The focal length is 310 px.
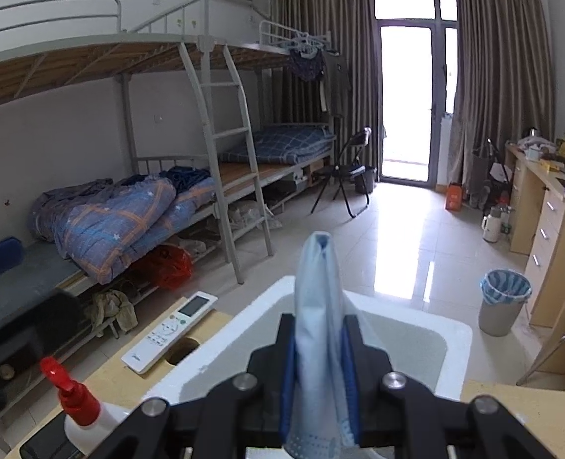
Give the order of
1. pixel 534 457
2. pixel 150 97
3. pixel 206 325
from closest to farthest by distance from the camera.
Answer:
pixel 534 457, pixel 206 325, pixel 150 97

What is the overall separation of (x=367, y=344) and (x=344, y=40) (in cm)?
356.4

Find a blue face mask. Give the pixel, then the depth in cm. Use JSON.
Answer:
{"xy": [318, 304], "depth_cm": 10.4}

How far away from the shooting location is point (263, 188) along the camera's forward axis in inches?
116.36

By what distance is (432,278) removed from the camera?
5.535 feet

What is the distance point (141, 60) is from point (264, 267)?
5.315ft

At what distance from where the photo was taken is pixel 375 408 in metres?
0.067

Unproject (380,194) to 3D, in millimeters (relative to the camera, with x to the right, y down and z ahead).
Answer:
(1034, -385, 3106)

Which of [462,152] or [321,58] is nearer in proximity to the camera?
[321,58]

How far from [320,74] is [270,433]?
3.010 meters

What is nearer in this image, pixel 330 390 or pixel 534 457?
pixel 534 457

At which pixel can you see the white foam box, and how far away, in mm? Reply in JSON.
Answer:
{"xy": [447, 339], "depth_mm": 180}

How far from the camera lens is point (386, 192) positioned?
3.129m

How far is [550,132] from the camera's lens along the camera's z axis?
2017 mm

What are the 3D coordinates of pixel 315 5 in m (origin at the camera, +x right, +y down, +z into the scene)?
(0.298, -2.622, 2.826)

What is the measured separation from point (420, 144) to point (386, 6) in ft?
5.661

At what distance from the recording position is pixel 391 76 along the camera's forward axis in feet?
9.713

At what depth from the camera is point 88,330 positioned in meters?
1.335

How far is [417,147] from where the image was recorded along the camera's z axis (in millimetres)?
3146
